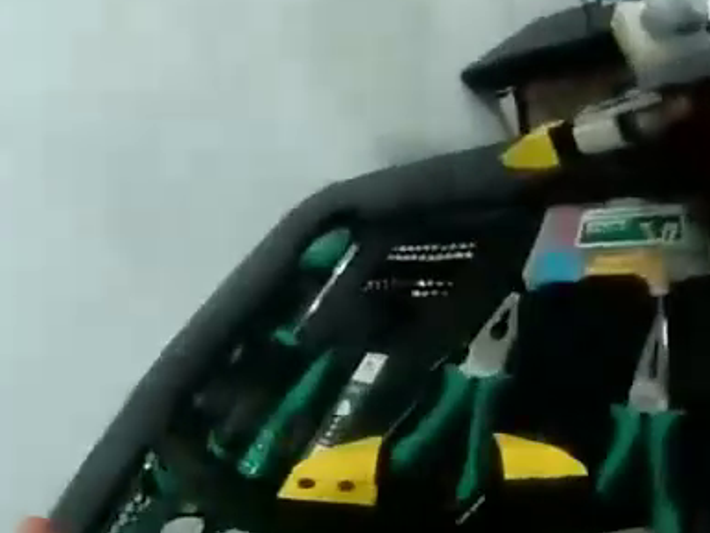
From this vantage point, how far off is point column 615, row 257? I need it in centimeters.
17.7 cm

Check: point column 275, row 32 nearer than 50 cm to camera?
nope

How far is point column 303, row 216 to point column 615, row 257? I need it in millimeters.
472 mm

